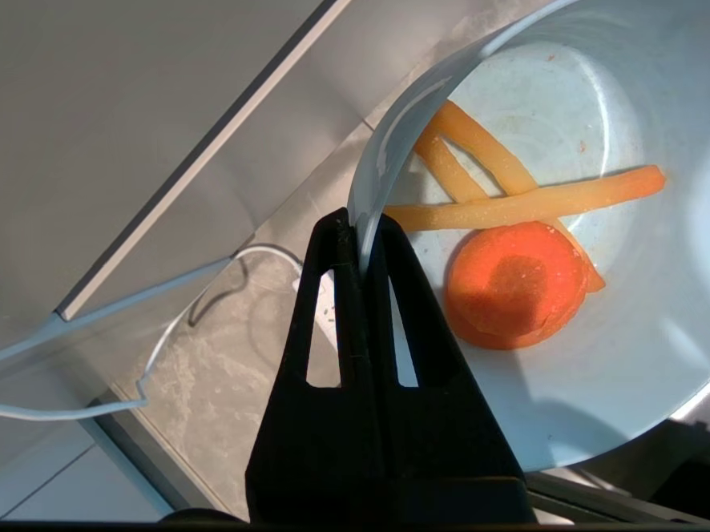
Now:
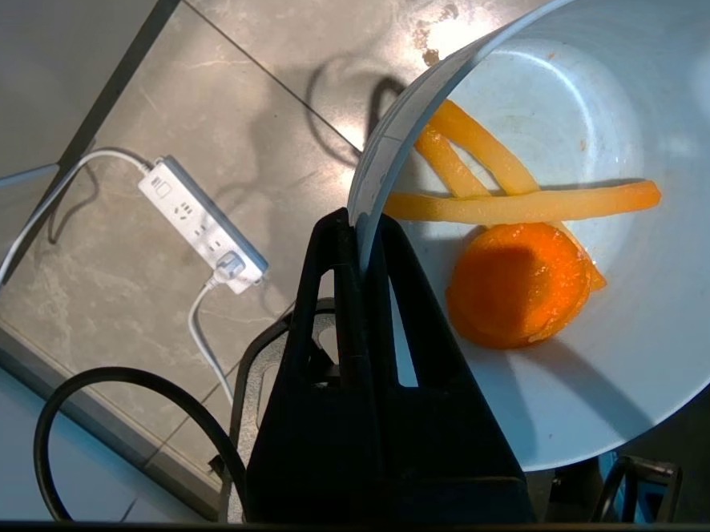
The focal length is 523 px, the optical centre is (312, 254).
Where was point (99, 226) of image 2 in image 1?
[241, 316]
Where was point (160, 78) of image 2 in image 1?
[328, 188]
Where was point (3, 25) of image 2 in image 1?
[273, 148]
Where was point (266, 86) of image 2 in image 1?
hidden
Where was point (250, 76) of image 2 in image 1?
hidden
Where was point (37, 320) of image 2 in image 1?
[158, 398]
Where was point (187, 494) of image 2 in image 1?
out of view
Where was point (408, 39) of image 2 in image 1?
hidden
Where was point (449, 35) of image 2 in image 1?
hidden
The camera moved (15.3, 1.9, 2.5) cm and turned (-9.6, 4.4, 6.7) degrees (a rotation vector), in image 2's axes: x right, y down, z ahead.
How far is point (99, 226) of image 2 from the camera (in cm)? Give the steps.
Match in image 1: (241, 316)
Lens distortion: small
Without the rotation = (241, 316) rotated by (9.6, -4.4, -6.7) degrees = (203, 239)
Disparity in x = 203 − 99 = 104 px
Pixels from centre = 203 − 312 = -109 px
Depth = (focal length × move right − pixels from centre × move ahead) / disparity = (523 × 15.3 − (-109) × 2.5) / 104 = (8001.9 − (-272.5)) / 104 = 8274.4 / 104 = 79.6 cm
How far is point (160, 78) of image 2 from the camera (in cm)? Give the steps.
Match in image 1: (328, 188)
Lens distortion: small
Without the rotation = (328, 188) rotated by (9.6, -4.4, -6.7) degrees = (274, 97)
Disparity in x = 274 − 160 = 114 px
Pixels from centre = 274 − 312 = -38 px
Depth = (focal length × move right − pixels from centre × move ahead) / disparity = (523 × 15.3 − (-38) × 2.5) / 114 = (8001.9 − (-95)) / 114 = 8096.9 / 114 = 71.0 cm
